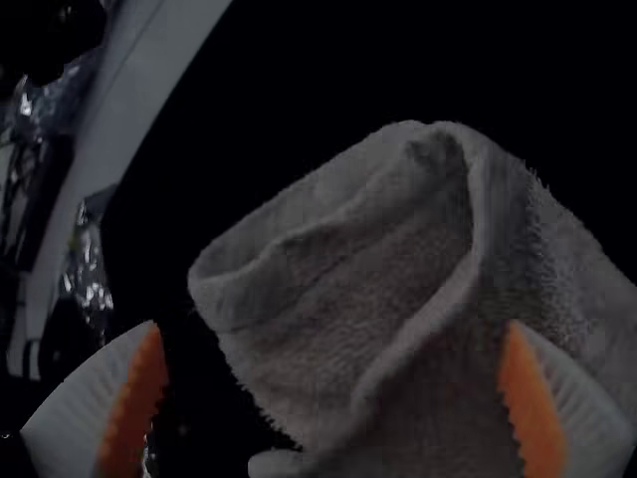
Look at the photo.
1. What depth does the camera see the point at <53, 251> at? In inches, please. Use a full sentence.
The point at <53, 251> is at a depth of 25.6 in.
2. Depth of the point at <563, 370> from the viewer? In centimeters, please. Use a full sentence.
The depth of the point at <563, 370> is 10.0 cm.
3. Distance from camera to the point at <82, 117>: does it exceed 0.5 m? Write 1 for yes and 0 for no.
1
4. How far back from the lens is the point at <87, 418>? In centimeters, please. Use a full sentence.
From the lens, the point at <87, 418> is about 9.1 cm away.
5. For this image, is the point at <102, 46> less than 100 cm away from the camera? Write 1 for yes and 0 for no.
1
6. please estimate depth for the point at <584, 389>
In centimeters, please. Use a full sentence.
From the viewpoint of this photo, the point at <584, 389> is 9.3 cm away.
